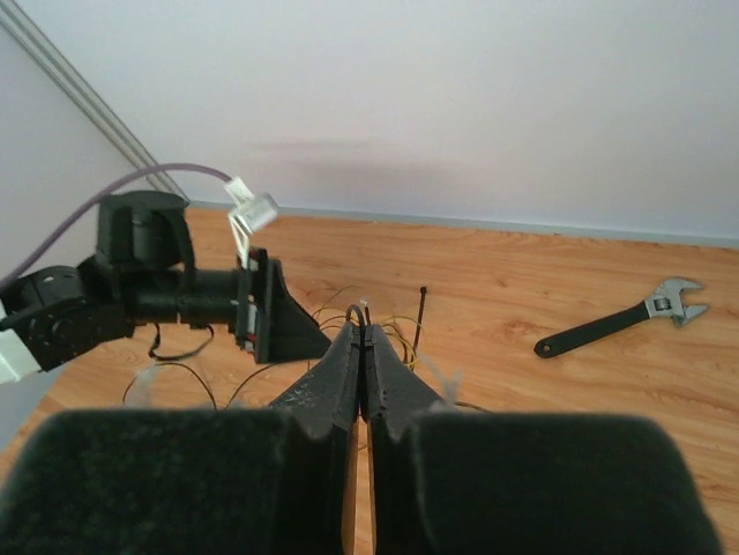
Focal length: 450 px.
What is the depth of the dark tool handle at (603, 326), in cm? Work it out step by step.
Real size ≈ 13.1 cm
Opposite edges: (536, 352), (647, 310)
Apparent size = √((647 - 536)² + (352 - 310)²) = 119 px
Depth = focal length · real size / apparent size = 450 · 13.1 / 119 = 49.5 cm
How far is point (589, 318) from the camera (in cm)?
52.9
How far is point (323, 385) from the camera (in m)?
0.091
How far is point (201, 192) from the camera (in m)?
0.952
